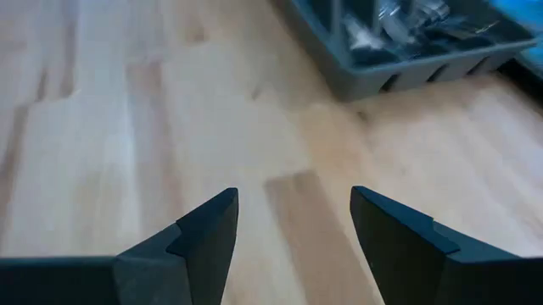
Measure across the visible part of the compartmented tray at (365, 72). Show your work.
True size ~ 22.0 cm
Opposite edges: (306, 50), (521, 50)
Size in the image = 521 - 306 = 215 px
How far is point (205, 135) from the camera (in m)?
0.23
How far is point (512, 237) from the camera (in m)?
0.20
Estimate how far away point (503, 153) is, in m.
0.25
